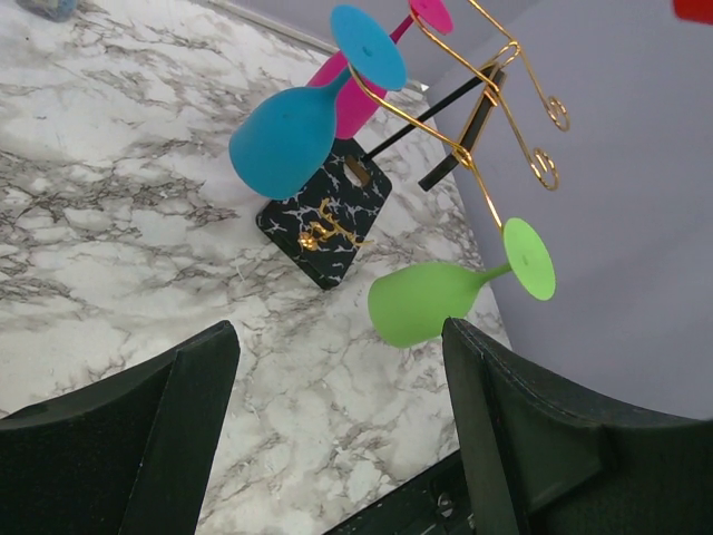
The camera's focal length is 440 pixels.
What's the camera depth reading for the surface at (108, 183)? Tell me briefly.
Measured from the camera, the surface at (108, 183) is 0.440 metres away.
What distance separates the surface at (5, 140) from the camera? Tell me briefly.
The surface at (5, 140) sits 0.390 metres from the camera.
Distance of the surface at (411, 320) from the lens? Tell me briefly.
The surface at (411, 320) appears at a camera distance of 0.432 metres.
